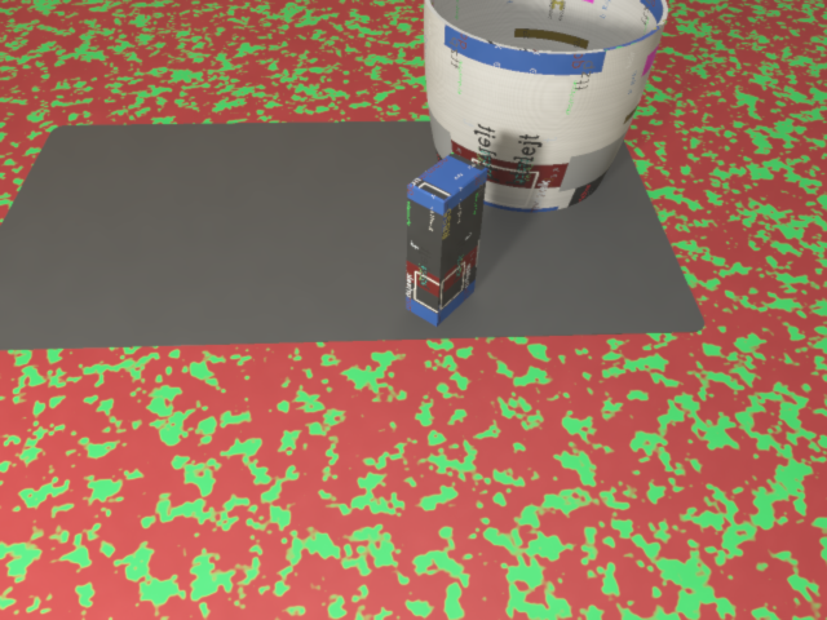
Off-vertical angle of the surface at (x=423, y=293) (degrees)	0
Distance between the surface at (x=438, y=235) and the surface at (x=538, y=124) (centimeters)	10.8
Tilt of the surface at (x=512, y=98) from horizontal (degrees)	88
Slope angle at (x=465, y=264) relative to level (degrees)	90
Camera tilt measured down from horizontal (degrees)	46
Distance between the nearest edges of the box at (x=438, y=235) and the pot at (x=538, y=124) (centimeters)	6.2
